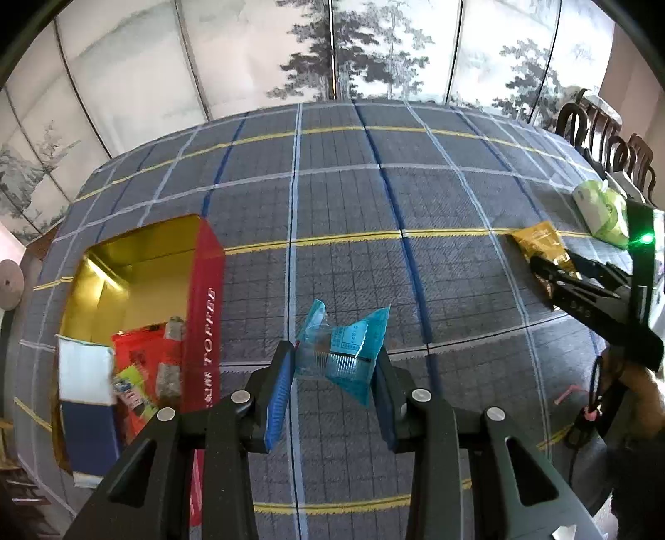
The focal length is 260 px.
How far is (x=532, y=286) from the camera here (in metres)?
0.196

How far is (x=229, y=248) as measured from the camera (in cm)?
23.0

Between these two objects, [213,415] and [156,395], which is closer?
[213,415]

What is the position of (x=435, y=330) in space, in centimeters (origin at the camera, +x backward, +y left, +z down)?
(-18.2, -8.0, 3.7)

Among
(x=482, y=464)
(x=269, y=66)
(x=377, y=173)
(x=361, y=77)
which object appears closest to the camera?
(x=482, y=464)

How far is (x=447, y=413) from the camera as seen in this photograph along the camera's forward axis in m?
0.063

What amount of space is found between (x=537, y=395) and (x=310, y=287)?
21.8 centimetres

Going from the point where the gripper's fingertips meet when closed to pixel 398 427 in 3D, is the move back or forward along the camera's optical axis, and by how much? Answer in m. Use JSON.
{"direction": "back", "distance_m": 0.066}

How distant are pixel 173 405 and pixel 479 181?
1.266 ft

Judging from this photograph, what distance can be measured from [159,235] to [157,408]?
0.156 meters

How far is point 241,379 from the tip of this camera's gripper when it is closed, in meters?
0.085

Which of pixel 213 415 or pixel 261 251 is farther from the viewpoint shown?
pixel 261 251

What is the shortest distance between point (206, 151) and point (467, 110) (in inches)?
20.49

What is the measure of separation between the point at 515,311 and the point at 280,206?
252 millimetres

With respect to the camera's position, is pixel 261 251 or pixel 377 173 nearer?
pixel 261 251

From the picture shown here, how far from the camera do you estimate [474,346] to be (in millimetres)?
174

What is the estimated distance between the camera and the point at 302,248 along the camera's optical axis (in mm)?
225

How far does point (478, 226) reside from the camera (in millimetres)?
234

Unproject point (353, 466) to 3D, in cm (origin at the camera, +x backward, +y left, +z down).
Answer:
(-13.8, -1.5, 12.2)

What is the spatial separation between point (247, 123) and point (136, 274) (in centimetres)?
32.0

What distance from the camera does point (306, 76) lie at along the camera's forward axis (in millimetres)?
668

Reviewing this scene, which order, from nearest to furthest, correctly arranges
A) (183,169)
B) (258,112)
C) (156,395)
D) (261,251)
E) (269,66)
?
(156,395) < (261,251) < (183,169) < (258,112) < (269,66)

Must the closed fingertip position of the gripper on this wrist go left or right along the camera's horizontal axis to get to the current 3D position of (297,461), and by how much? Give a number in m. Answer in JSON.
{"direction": "left", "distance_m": 0.022}

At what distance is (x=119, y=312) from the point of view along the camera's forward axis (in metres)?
0.201

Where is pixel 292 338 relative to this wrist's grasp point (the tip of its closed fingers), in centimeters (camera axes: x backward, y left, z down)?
(-5.4, 2.8, 0.7)

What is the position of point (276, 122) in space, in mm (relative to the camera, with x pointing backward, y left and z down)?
(-361, 92, -267)

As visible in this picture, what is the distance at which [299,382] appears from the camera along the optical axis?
0.168 metres
